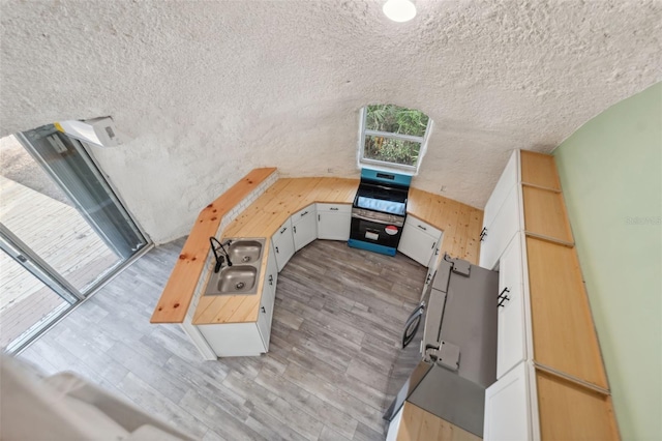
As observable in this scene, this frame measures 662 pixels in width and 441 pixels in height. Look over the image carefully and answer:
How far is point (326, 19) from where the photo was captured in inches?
72.9

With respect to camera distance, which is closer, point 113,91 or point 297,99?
point 113,91

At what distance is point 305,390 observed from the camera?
2314mm

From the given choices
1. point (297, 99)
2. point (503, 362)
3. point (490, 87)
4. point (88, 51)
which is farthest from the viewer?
point (297, 99)

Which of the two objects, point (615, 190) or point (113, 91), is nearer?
point (615, 190)

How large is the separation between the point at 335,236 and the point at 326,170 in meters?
0.84

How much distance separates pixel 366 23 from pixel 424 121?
4.06 ft

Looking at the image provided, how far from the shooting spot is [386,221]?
303cm

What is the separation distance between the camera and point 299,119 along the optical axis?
272 centimetres

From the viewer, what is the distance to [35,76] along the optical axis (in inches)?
63.2

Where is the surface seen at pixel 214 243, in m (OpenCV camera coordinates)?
(-1.10, 0.22, 2.55)

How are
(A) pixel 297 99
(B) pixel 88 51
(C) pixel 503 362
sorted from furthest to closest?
(A) pixel 297 99 > (B) pixel 88 51 > (C) pixel 503 362

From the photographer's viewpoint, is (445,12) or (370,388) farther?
(370,388)

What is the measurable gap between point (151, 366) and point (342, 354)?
5.74ft

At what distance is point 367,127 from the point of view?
3023 millimetres

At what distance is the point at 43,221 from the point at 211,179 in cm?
167

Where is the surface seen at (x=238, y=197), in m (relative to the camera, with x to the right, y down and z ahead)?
(-0.98, -0.25, 2.85)

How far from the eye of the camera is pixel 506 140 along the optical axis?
2348 millimetres

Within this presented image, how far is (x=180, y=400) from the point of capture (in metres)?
2.27

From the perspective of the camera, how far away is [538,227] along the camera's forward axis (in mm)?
1713

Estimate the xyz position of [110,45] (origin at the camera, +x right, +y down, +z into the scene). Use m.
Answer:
(-1.38, -1.09, 1.69)

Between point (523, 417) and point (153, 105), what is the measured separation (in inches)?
118

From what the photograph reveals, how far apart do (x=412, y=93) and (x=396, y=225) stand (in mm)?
1336
